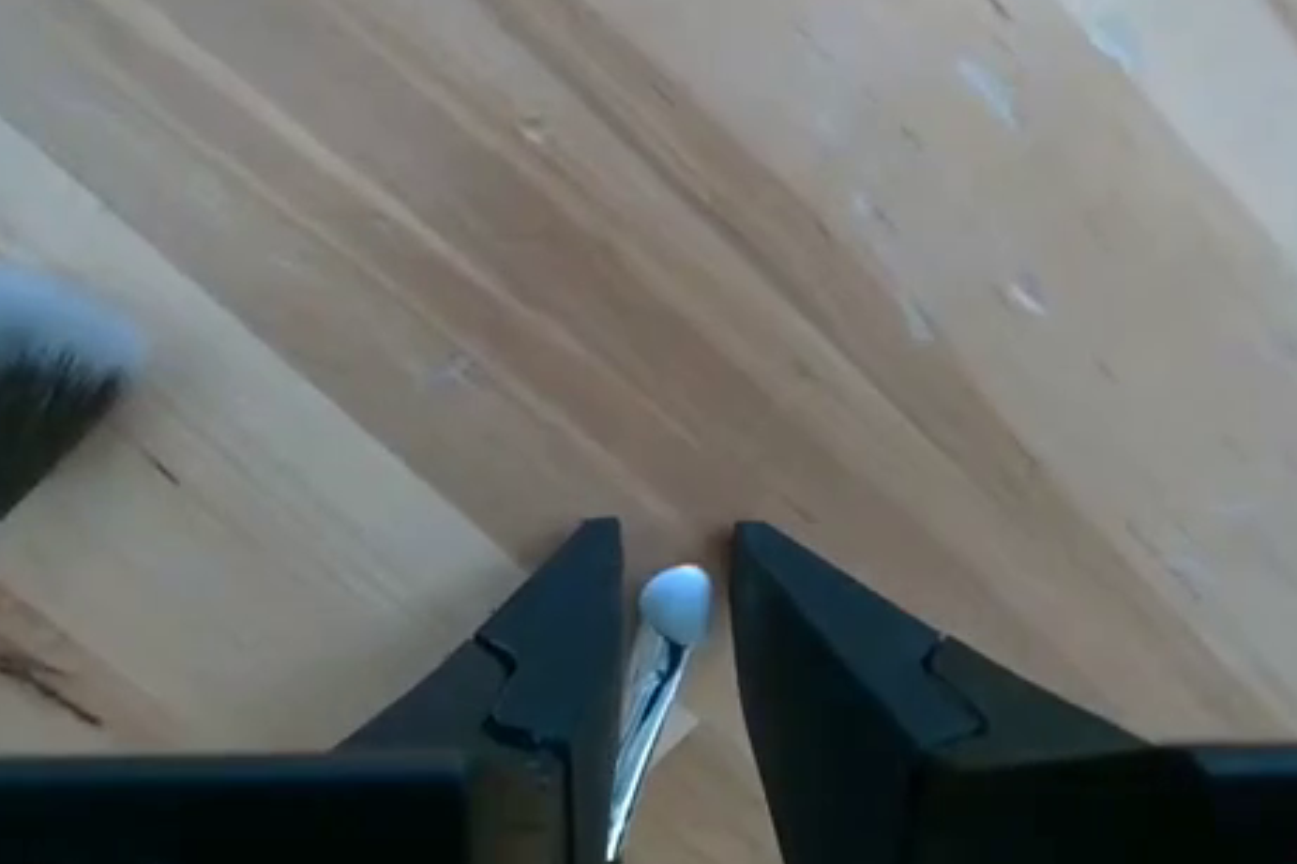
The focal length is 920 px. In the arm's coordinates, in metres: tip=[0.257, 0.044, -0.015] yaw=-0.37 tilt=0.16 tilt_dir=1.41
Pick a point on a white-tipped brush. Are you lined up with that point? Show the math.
White-tipped brush: pixel (676, 595)
Spot straight below the gripper: (687, 555)
Offset right in the picture ≈ -0.001 m
Offset up in the picture ≈ -0.005 m
Picture right, in the arm's axes = (cos(yaw), sin(yaw)) = (cos(-0.37), sin(-0.37)) = (0.932, -0.362)
Picture up, in the arm's axes = (-sin(yaw), cos(yaw)) = (0.362, 0.932)
Move = offset right × picture right + offset up × picture up = -0.001 × (0.932, -0.362) + (-0.005) × (0.362, 0.932) = (-0.003, -0.004) m
Target = tip + move = (0.257, 0.044) + (-0.003, -0.004) = (0.254, 0.040) m
Length of the move = √((-0.003)² + (-0.004)²) = 0.005 m
Lined up (within 0.02 m)? 0.005 < 0.02, so yes
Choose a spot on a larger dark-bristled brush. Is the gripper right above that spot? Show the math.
Larger dark-bristled brush: pixel (18, 356)
Spot straight below the gripper: (687, 555)
Offset right in the picture ≈ -0.075 m
Offset up in the picture ≈ 0.025 m
Picture right, in the arm's axes = (cos(yaw), sin(yaw)) = (cos(-0.37), sin(-0.37)) = (0.932, -0.362)
Picture up, in the arm's axes = (-sin(yaw), cos(yaw)) = (0.362, 0.932)
Move = offset right × picture right + offset up × picture up = -0.075 × (0.932, -0.362) + 0.025 × (0.362, 0.932) = (-0.061, 0.050) m
Target = tip + move = (0.257, 0.044) + (-0.061, 0.050) = (0.196, 0.094) m
Length of the move = √((-0.061)² + 0.050²) = 0.079 m
Lined up (within 0.02 m)? 0.079 ≥ 0.02, so no
